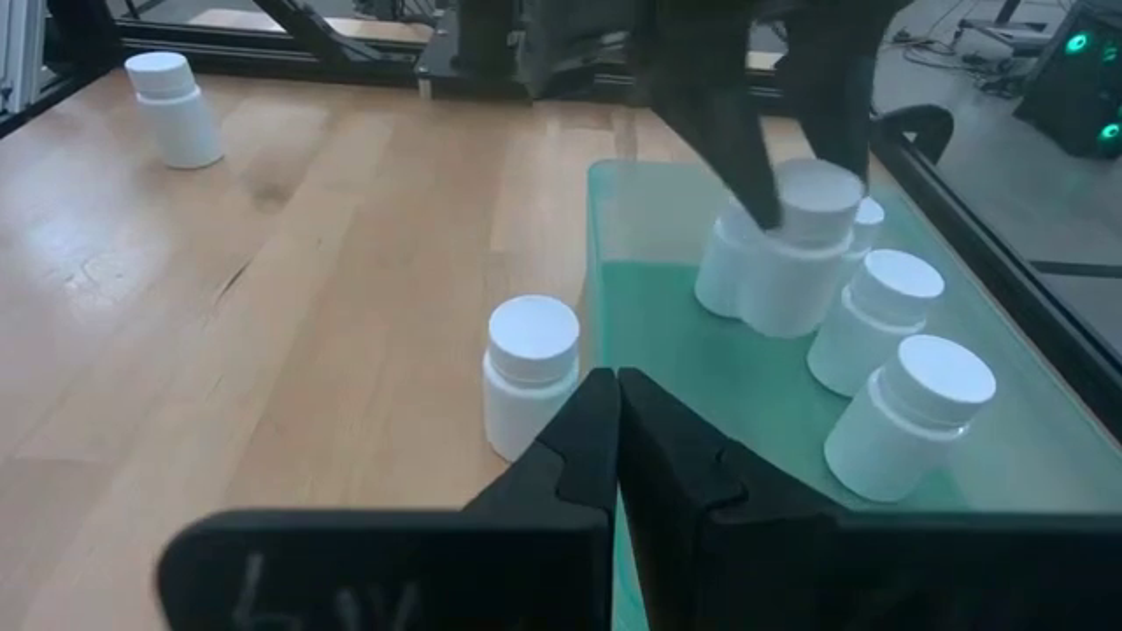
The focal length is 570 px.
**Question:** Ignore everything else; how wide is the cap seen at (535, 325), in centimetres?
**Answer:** 3.3 centimetres

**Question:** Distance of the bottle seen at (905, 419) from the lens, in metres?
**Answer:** 0.225 metres

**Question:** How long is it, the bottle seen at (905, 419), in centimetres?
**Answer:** 7.5 centimetres

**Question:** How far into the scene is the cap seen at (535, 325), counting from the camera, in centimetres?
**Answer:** 22.0 centimetres

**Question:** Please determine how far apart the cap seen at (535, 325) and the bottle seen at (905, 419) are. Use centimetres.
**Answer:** 15.1 centimetres

